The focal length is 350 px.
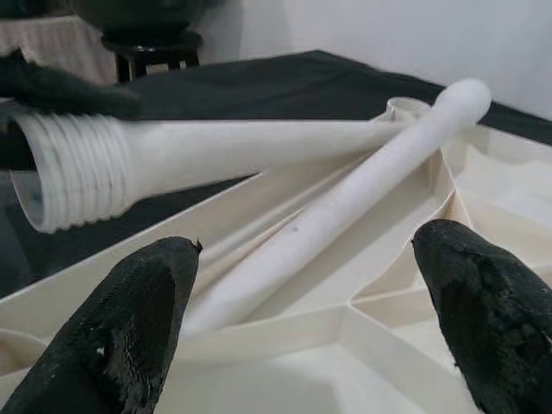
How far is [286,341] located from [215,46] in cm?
96.0

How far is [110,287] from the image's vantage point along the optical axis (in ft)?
0.230

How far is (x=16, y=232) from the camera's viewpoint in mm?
280

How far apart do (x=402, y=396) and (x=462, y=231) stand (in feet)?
0.425

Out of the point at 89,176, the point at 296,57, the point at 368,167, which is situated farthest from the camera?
the point at 296,57

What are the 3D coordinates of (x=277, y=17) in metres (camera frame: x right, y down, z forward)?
(-0.004, -0.445, 0.833)

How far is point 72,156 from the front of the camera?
0.454ft

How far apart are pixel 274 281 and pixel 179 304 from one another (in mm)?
113

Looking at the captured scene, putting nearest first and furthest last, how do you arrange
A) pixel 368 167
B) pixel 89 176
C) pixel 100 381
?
1. pixel 100 381
2. pixel 89 176
3. pixel 368 167

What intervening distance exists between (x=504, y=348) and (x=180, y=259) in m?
0.071

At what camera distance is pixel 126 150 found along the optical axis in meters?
0.152

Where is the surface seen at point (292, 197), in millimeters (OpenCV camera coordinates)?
(11, -6, 273)

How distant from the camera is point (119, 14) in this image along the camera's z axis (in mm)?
839

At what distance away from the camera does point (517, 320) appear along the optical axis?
0.203ft

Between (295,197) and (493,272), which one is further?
(295,197)

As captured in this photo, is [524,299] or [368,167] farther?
[368,167]

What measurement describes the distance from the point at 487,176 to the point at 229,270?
0.918ft

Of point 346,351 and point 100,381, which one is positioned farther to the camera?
point 346,351

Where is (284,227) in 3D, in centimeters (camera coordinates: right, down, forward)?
(0.4, 1.5, 22.5)

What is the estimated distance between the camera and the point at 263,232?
24.2cm

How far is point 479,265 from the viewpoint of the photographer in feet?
0.234

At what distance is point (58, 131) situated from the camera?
0.136 metres
